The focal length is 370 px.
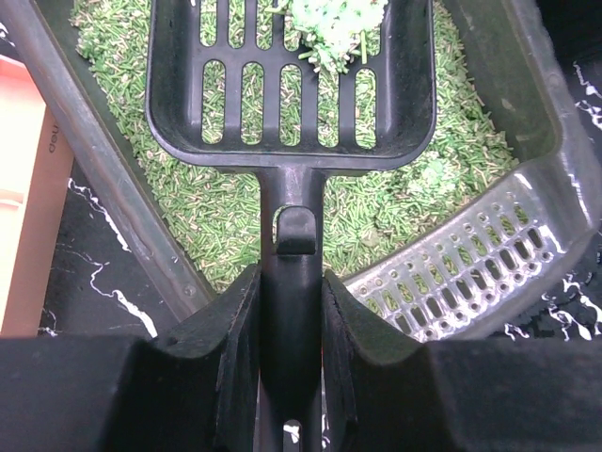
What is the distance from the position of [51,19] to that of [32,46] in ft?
0.244

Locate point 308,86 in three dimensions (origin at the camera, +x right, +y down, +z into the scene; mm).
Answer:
(6, -58, 150)

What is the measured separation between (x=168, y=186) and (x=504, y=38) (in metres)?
0.230

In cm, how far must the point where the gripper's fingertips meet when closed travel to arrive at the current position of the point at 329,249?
10.5

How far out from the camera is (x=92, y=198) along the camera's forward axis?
0.879ft

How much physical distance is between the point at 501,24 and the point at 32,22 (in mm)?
249

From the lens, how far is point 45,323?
0.272 metres

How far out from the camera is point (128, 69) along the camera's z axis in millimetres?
251

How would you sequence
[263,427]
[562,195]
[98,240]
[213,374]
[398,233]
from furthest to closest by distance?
[98,240]
[398,233]
[562,195]
[263,427]
[213,374]

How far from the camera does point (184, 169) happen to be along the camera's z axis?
0.835 ft

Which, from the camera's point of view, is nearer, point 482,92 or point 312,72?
point 312,72

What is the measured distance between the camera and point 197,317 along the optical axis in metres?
0.092

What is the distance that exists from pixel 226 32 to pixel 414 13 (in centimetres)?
7.4

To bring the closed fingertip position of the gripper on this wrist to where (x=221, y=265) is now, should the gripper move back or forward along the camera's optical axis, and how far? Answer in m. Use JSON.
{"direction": "forward", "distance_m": 0.099}

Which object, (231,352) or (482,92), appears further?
(482,92)

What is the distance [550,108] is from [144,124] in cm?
24.8

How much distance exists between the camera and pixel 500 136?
0.841 ft

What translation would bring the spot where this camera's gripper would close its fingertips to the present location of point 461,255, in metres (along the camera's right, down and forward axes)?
(0.097, -0.003, 0.061)

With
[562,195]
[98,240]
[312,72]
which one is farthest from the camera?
[98,240]

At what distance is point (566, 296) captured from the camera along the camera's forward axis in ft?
0.948

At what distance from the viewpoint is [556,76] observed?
7.53 inches

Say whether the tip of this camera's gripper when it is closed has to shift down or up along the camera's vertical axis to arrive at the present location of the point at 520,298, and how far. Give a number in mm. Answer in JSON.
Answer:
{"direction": "down", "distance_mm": 21}

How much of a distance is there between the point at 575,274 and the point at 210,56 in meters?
0.311

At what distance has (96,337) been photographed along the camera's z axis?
0.114 ft

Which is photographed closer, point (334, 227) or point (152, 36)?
point (152, 36)

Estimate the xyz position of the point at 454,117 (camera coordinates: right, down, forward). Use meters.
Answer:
(0.113, -0.078, 0.257)

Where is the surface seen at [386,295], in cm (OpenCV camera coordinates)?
(5.2, 3.8, 20.9)
